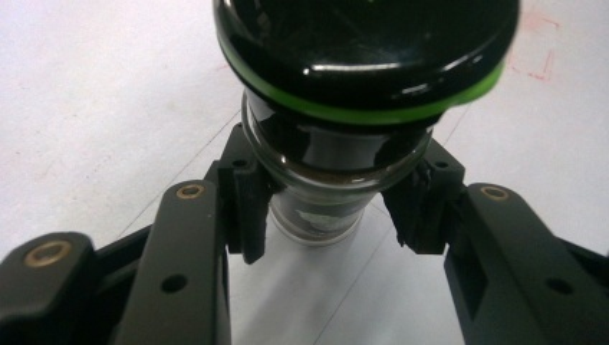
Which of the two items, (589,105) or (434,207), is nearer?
(434,207)

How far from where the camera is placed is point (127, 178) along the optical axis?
142 mm

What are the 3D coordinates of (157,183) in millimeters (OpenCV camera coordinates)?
(-66, 5, 141)

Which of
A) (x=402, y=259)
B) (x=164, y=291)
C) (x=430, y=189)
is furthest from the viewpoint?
(x=402, y=259)

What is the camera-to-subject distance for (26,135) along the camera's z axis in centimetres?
14.8

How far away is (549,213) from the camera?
0.456 feet

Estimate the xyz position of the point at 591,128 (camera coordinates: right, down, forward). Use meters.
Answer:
(0.145, -0.022, 0.155)

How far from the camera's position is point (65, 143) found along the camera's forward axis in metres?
0.15

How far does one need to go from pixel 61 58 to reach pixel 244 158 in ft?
0.52

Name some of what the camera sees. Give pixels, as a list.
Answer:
- small glass jar (338, 154)

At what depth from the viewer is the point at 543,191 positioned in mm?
143

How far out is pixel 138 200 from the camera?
0.453 feet

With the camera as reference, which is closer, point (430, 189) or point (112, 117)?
point (430, 189)

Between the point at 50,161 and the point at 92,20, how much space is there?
0.09 m

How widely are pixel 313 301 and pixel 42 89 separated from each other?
0.17m

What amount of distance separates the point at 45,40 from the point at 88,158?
0.263ft

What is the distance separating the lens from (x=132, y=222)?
0.14m

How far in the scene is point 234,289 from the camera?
0.414ft
